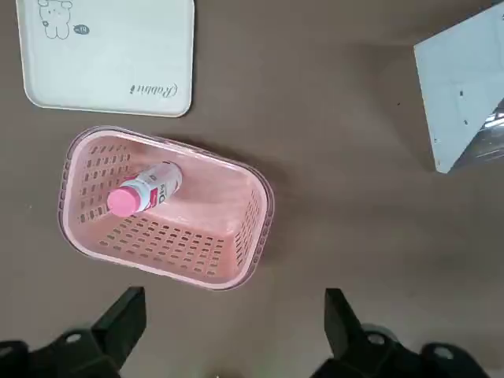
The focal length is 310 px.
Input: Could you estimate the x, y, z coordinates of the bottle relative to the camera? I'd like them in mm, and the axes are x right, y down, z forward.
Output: (-150, -5, 426)
